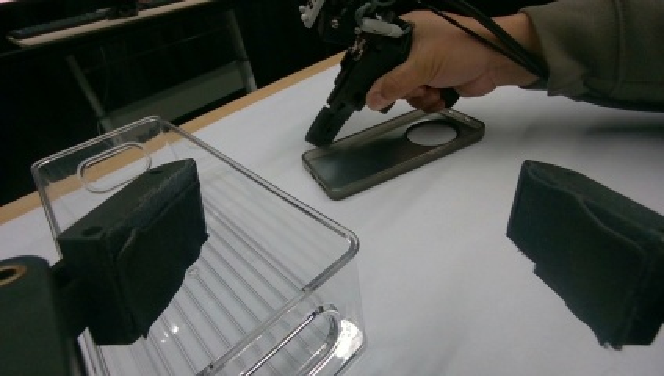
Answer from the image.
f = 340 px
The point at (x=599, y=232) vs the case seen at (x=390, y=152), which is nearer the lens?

The point at (x=599, y=232).

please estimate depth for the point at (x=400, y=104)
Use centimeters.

41.8 cm.

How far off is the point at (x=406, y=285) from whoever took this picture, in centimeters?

20.8 cm.

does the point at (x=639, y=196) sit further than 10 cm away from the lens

Yep.

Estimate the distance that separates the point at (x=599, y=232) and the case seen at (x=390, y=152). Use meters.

0.261 m.

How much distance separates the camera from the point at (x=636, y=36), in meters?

0.238 m.

